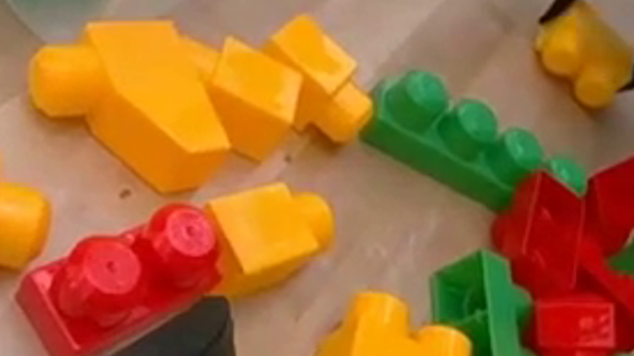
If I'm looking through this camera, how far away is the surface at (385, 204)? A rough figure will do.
372 millimeters
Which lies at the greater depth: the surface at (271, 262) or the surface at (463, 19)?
the surface at (463, 19)
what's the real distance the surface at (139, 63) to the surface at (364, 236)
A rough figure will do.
129 millimeters
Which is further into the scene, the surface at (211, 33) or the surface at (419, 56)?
the surface at (419, 56)
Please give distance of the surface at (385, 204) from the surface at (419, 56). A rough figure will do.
124 millimeters
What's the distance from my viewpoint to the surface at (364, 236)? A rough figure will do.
353 millimeters
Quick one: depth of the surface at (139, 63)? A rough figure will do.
299 millimeters
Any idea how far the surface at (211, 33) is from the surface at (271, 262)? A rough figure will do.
141 millimeters
